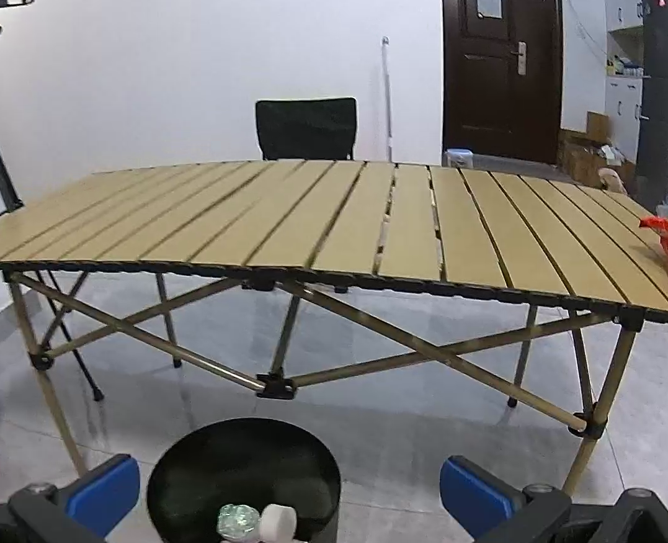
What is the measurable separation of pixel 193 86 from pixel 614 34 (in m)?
3.691

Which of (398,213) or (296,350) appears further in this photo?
(296,350)

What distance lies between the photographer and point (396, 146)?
1986mm

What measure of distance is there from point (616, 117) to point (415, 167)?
11.901 feet

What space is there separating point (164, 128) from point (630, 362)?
2183mm

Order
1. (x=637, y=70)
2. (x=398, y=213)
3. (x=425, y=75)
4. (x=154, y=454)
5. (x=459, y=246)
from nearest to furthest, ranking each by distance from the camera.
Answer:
(x=459, y=246), (x=398, y=213), (x=154, y=454), (x=425, y=75), (x=637, y=70)

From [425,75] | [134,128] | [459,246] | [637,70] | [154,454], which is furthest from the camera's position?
[637,70]

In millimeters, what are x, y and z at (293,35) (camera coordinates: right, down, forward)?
(-154, -1061, 1860)

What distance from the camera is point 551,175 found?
3.536 m

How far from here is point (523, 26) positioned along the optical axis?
3487mm

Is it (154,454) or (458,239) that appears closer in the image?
(458,239)

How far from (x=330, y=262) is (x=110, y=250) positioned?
253 mm

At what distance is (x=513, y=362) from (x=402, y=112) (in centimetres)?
124.3

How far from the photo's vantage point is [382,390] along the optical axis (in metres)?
1.009

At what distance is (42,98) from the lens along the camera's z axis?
6.991 ft

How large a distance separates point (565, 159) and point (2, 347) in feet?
13.843

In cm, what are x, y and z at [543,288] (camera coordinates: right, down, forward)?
(18.4, 0.9, 37.5)

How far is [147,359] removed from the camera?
1122mm

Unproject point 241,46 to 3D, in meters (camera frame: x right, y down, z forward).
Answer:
(-0.392, -1.045, 1.907)

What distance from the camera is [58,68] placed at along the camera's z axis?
204.6 centimetres

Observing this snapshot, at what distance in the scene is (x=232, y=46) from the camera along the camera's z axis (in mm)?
1915

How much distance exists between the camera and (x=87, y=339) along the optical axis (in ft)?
1.874
